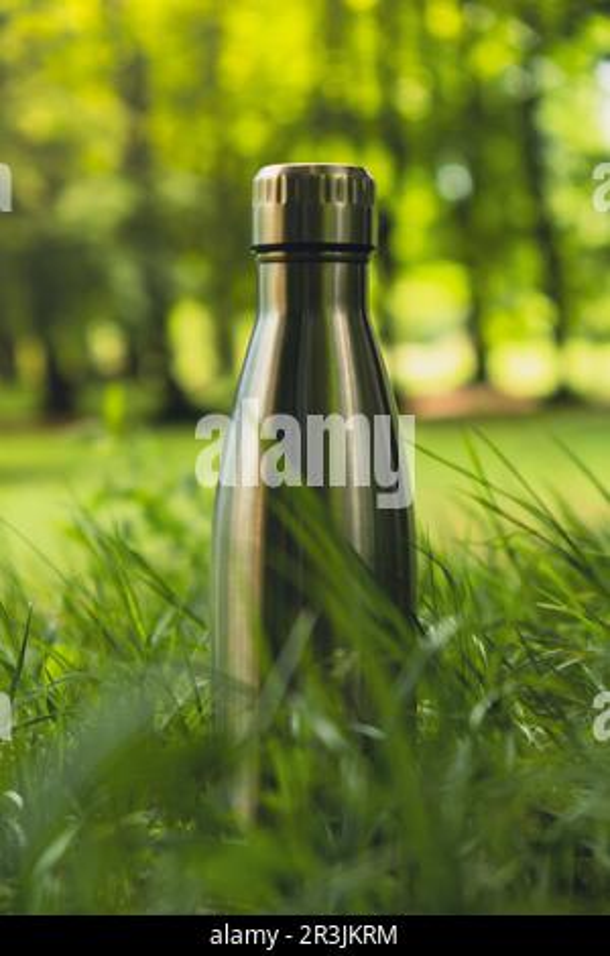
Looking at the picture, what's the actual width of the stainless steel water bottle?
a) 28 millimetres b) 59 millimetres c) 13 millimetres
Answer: b
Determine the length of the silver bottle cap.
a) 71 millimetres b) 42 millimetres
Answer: b
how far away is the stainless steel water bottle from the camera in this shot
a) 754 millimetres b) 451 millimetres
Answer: a
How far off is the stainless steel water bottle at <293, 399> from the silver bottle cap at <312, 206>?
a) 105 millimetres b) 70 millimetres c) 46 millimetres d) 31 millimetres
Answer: b
